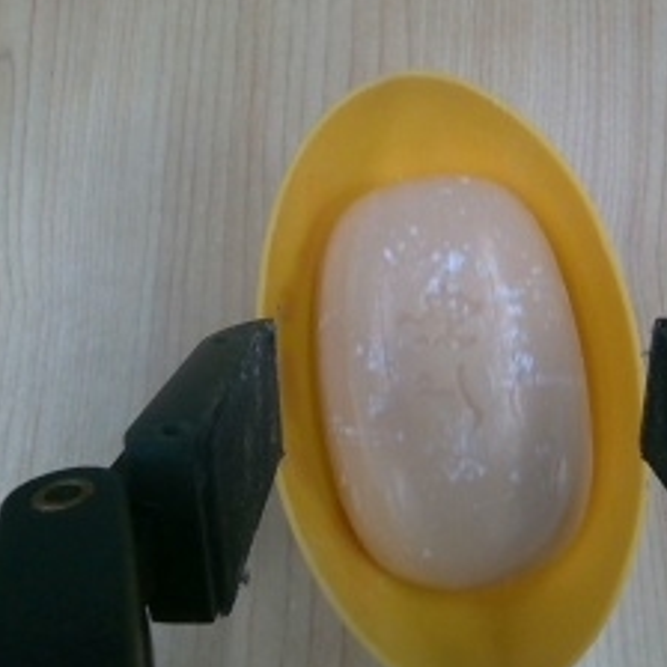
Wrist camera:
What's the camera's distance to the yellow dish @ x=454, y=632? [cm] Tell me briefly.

From the viewpoint of this photo, the yellow dish @ x=454, y=632 is 13 centimeters away.

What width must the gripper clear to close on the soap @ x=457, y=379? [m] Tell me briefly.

The span of the soap @ x=457, y=379 from edge to edge is 0.05 meters.

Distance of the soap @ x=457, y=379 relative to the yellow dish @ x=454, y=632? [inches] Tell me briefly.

The soap @ x=457, y=379 lies at a distance from the yellow dish @ x=454, y=632 of about 2 inches.

